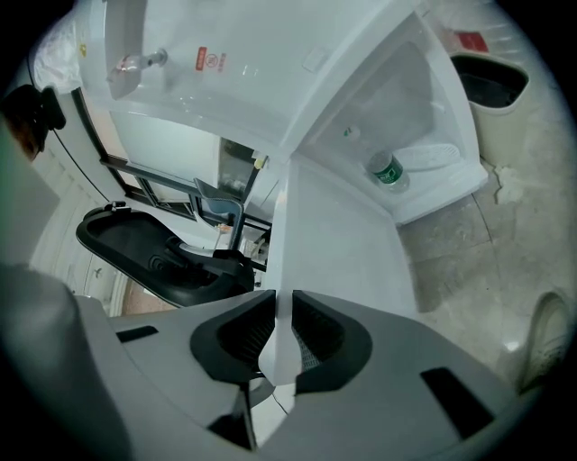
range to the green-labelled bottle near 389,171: 0.255 meters.
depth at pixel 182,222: 2.016 meters.
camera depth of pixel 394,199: 0.319 meters.
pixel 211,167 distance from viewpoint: 1.196 meters.
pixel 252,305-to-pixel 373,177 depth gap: 0.210 meters.
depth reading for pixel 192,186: 1.397 meters.
